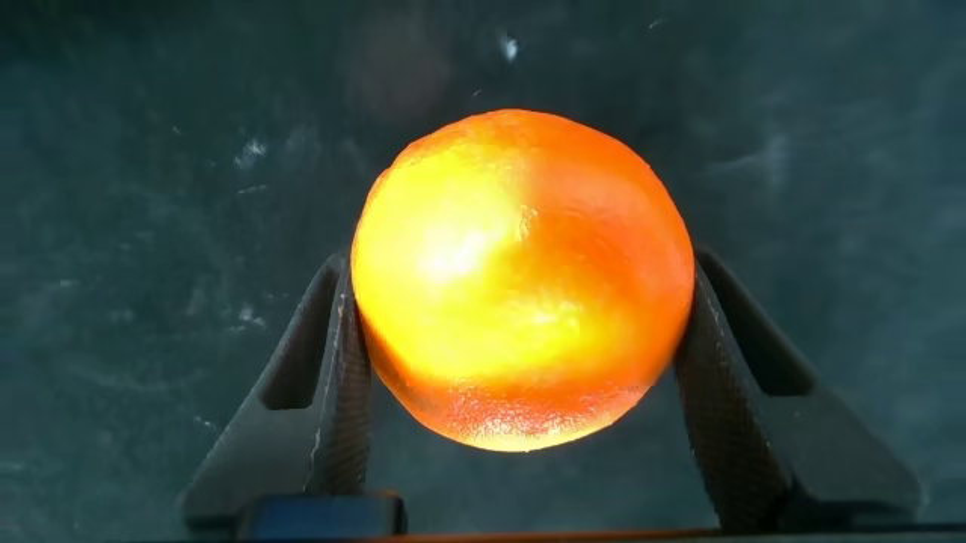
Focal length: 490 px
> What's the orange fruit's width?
2.6 inches.
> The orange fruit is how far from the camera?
3.2 inches.
